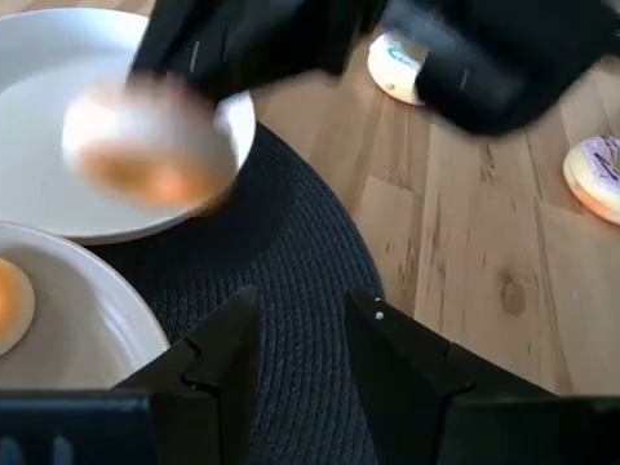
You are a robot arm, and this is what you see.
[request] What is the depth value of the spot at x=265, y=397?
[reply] 19.8 centimeters
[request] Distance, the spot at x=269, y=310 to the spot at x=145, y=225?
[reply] 7.9 centimeters
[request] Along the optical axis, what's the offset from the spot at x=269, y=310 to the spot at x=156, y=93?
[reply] -11.0 centimeters
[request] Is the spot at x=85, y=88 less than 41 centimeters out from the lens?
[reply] Yep
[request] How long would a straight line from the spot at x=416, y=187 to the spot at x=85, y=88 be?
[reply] 24.2 centimeters
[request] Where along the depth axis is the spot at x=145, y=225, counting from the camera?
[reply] 20.7 centimeters
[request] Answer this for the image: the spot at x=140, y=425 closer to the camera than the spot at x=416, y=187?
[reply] Yep
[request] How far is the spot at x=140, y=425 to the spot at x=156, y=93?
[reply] 10.2 centimeters
